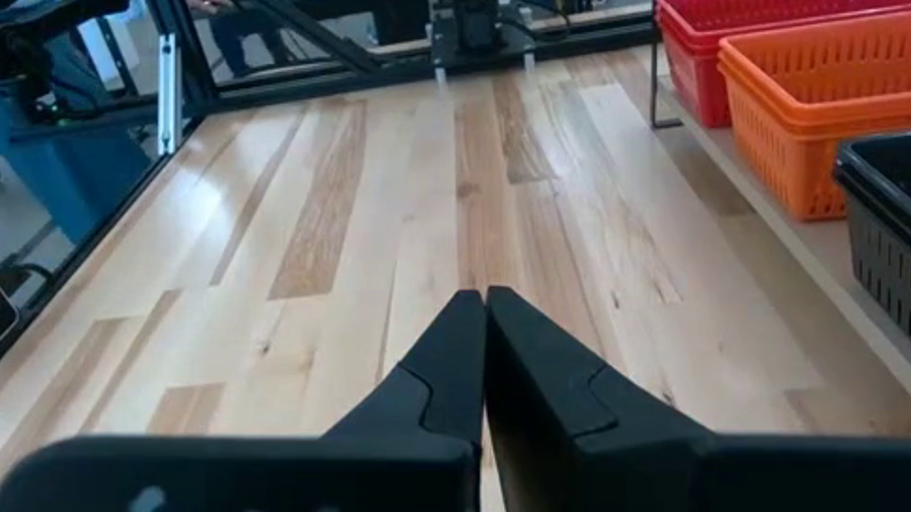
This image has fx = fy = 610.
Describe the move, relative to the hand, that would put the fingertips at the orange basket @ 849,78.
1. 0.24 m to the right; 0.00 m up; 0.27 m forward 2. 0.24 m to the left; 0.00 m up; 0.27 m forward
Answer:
1
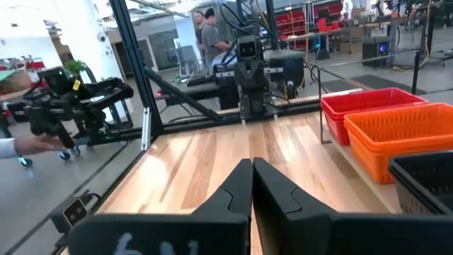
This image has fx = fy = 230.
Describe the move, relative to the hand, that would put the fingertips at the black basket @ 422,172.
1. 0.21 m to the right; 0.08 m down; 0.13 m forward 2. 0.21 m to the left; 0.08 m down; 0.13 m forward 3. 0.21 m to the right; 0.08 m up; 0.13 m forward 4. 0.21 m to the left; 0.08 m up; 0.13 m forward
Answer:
1
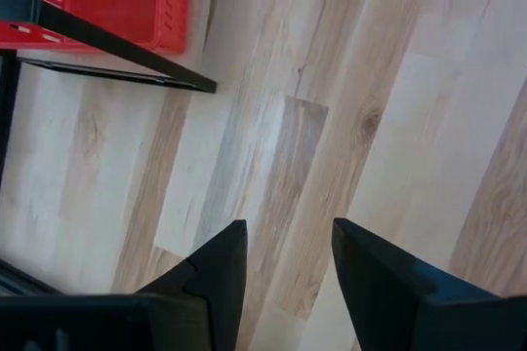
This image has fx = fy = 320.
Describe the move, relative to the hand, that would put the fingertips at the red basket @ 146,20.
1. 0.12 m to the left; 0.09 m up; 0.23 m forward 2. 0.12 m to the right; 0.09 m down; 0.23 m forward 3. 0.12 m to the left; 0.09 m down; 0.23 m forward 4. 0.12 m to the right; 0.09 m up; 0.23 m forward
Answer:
1
